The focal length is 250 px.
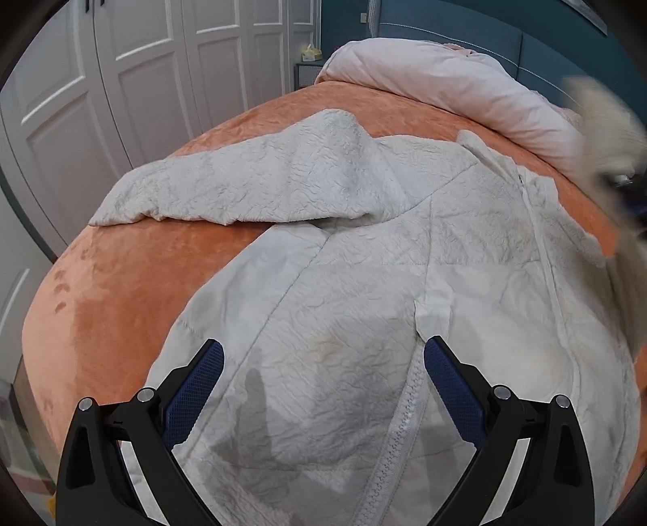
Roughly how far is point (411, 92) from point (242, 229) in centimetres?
74.5

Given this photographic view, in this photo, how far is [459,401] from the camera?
0.07 meters

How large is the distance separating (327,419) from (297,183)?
206 millimetres

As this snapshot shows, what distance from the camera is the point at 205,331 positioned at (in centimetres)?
14.1

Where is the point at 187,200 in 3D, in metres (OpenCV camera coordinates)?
(-0.157, -0.083, 0.252)

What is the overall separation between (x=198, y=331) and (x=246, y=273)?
2.31 inches

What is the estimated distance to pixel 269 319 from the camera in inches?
6.11

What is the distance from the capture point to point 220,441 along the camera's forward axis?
104 mm

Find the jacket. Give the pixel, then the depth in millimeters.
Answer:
[384,304], 161 millimeters

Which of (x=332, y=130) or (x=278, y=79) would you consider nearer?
(x=332, y=130)

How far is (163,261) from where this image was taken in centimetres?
21.8

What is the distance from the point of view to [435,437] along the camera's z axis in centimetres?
10.6

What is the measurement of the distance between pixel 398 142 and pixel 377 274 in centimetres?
25.5

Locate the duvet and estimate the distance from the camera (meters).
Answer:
(445,81), 0.529 meters

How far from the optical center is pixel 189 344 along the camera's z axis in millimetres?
132

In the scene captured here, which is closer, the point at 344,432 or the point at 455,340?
the point at 344,432

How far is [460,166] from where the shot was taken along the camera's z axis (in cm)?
29.9

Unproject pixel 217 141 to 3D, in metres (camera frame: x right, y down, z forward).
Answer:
(-0.190, -0.233, 0.376)

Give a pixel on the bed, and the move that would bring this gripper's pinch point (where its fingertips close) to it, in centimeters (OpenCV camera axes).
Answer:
[121,283], offset (-20.8, -2.3, 6.7)

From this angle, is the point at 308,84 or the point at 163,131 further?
the point at 308,84
